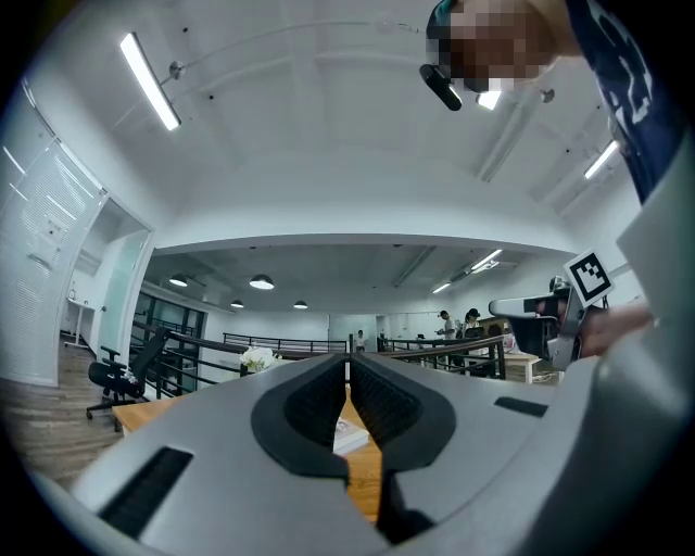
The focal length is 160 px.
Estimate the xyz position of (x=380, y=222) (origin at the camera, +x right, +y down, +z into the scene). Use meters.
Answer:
(0.382, -0.582, 1.714)

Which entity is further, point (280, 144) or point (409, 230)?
point (280, 144)

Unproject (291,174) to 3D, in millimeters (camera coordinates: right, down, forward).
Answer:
(-763, -1445, 2067)

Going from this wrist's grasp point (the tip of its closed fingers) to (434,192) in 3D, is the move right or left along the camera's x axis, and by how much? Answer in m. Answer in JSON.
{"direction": "right", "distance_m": 1.196}

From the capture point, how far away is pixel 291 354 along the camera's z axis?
129.4 centimetres

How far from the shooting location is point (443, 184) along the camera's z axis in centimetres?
199.7

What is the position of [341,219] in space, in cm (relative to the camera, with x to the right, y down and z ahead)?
(-4.1, -60.5, 172.9)

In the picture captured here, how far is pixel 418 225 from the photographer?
5.588 ft

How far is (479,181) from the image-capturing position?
6.840 feet

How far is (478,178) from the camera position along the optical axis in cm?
211.8

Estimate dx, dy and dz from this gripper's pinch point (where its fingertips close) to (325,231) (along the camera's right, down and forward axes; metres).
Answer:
(-0.216, -0.509, 1.559)

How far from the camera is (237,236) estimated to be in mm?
1682

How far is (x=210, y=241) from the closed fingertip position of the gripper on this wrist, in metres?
2.358

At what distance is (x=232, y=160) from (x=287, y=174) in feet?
3.946

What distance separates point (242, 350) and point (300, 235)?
1279mm

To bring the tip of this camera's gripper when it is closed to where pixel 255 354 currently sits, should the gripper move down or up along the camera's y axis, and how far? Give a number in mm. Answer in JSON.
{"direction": "down", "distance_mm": 294}

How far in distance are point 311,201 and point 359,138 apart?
138.5 centimetres

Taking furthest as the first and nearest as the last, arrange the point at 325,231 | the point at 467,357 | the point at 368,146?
the point at 368,146 > the point at 467,357 > the point at 325,231

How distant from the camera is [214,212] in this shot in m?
1.868

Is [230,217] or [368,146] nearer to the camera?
[230,217]

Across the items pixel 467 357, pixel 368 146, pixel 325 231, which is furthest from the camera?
pixel 368 146

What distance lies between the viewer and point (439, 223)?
5.647ft

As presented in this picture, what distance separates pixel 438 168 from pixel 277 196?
2.439m

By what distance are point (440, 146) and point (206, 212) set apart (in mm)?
3715

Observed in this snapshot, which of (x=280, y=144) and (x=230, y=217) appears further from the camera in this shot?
(x=280, y=144)

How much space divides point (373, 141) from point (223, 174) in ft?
8.363

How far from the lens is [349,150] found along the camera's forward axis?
2.264 m
